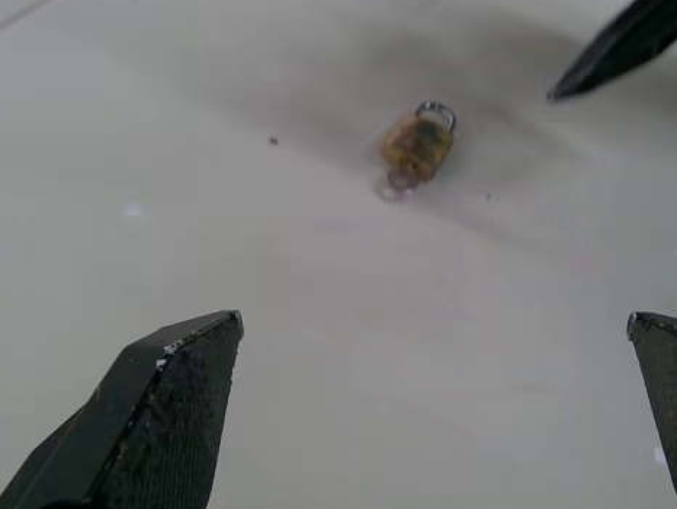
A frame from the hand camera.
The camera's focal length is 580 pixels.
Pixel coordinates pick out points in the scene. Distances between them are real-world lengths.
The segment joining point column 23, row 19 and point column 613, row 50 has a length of 0.24 m.
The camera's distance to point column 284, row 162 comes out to 0.22 m.
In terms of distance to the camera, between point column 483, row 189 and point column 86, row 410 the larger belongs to point column 483, row 189.
